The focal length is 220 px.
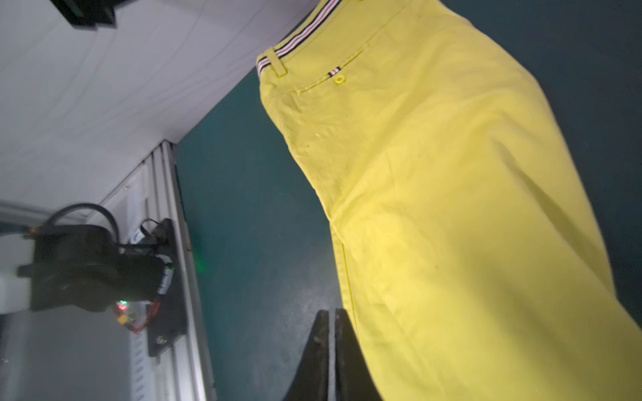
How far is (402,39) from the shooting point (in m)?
0.288

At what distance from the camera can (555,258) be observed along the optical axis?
165 mm

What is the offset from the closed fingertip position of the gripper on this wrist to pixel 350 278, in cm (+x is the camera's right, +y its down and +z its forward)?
(2.6, 3.3, 15.2)

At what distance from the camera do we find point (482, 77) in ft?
0.737

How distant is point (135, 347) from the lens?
349 millimetres

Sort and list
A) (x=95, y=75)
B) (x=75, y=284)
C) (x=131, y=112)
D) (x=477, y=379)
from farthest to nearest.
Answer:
(x=131, y=112)
(x=95, y=75)
(x=75, y=284)
(x=477, y=379)

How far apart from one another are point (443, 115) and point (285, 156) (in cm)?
22.3

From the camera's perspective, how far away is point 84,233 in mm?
260

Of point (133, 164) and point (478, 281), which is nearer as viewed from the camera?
point (478, 281)

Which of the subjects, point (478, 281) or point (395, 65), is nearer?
point (478, 281)

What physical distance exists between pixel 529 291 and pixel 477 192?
7.9cm

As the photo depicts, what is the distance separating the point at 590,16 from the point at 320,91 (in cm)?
30.5

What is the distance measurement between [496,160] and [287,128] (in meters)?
0.233

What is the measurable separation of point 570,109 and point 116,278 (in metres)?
0.526

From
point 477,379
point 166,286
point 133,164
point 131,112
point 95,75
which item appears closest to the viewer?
point 477,379

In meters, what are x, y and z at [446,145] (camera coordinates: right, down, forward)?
(0.119, -0.048, 0.222)

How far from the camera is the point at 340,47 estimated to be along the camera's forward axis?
0.319 m

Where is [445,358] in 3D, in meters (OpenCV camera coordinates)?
(0.092, 0.115, 0.173)

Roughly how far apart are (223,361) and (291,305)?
115 millimetres

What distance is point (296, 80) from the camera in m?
0.328

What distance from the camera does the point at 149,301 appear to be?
327 mm

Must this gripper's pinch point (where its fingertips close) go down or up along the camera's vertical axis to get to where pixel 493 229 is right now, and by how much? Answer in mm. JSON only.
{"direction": "up", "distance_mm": 26}

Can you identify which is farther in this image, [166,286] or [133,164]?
[133,164]

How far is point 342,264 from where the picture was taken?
0.256 meters

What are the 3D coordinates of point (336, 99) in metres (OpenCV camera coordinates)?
(0.015, -0.121, 0.298)

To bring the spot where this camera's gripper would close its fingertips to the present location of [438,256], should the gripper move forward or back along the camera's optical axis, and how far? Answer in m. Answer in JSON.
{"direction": "forward", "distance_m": 0.099}

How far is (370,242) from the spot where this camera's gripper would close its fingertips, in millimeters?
137
